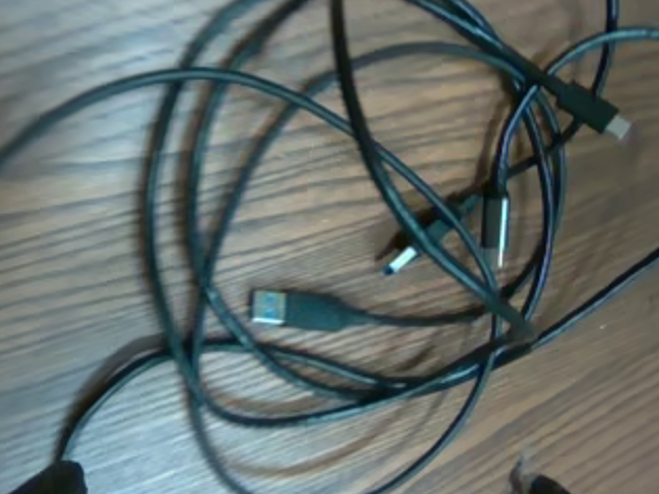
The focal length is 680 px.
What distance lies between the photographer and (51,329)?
0.781 ft

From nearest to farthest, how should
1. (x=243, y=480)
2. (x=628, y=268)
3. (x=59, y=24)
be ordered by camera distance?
(x=59, y=24) → (x=243, y=480) → (x=628, y=268)

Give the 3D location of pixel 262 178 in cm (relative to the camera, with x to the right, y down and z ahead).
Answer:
(-2.6, -2.6, 25.8)

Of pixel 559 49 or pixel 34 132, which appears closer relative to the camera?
pixel 34 132

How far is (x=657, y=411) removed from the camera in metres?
0.37

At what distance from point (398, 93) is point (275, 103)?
52 mm

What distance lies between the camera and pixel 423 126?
28.1 centimetres

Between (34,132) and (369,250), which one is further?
(369,250)

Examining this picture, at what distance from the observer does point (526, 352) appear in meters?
0.32

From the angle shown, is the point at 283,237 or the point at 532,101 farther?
the point at 532,101

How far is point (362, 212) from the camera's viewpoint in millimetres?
277

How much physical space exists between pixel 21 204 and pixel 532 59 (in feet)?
0.70

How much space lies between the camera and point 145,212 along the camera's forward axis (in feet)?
0.80

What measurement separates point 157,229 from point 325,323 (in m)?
0.08

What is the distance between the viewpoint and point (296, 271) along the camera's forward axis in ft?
0.89

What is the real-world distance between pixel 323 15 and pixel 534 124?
0.10 metres

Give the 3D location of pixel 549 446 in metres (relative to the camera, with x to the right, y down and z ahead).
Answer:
(0.112, 0.102, 0.348)

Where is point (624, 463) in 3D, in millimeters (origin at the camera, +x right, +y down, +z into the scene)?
(161, 119, 373)

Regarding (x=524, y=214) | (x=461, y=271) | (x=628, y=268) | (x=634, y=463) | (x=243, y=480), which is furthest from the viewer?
(x=634, y=463)

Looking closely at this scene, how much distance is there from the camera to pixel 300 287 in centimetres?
27.4

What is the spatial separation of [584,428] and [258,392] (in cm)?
18.3

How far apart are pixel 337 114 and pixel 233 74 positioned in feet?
0.15

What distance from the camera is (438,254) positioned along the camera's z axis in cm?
25.3
